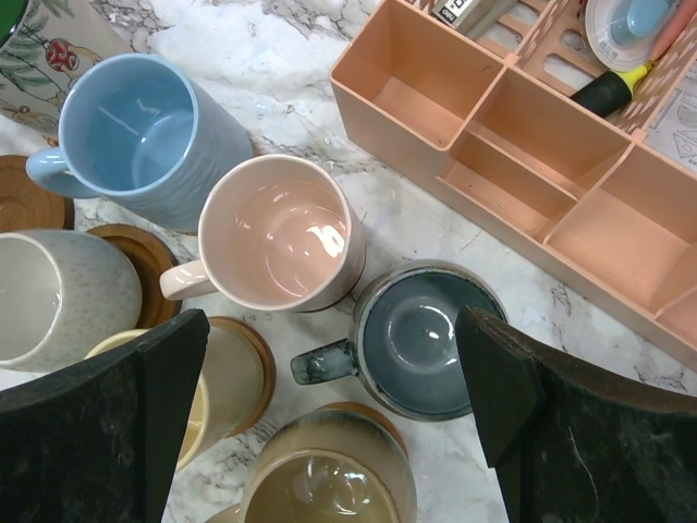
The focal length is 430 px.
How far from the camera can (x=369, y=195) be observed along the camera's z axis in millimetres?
329

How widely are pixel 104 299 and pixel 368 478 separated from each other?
0.19m

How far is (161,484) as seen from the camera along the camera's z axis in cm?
11.1

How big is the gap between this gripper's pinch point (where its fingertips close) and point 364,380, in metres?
0.09

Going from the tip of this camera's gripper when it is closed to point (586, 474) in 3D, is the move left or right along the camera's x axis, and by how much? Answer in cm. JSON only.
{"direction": "right", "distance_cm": 4.6}

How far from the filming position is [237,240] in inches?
10.66

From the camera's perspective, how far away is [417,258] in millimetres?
320

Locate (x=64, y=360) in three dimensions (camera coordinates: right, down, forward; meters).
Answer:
(-0.175, 0.059, 0.259)

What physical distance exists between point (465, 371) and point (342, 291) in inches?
6.19

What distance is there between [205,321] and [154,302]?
8.04 inches

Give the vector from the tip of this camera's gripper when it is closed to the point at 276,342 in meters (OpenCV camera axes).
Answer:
(-0.050, 0.042, 0.176)

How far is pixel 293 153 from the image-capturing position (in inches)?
13.36

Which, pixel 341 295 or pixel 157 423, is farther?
pixel 341 295

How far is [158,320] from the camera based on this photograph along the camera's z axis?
32.7 centimetres

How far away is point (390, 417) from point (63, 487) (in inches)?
10.22

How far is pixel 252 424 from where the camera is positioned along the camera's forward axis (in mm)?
318

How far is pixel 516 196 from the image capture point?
0.994 feet

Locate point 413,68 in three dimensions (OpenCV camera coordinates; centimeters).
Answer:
(4.5, -13.9, 30.5)

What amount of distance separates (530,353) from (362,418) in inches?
7.33

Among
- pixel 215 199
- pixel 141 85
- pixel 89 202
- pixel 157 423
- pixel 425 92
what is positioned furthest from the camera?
pixel 89 202

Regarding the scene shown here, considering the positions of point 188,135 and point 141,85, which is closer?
point 141,85

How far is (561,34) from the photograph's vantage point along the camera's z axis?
32.2cm

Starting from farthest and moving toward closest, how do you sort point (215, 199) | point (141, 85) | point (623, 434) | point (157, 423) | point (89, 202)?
1. point (89, 202)
2. point (141, 85)
3. point (215, 199)
4. point (157, 423)
5. point (623, 434)

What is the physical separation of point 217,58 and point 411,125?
0.17 metres

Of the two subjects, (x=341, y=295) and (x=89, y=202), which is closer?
(x=341, y=295)

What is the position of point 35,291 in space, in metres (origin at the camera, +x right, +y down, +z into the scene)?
(-0.211, 0.019, 0.284)

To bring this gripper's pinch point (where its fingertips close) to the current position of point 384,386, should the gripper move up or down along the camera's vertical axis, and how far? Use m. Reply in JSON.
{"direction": "down", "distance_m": 0.046}
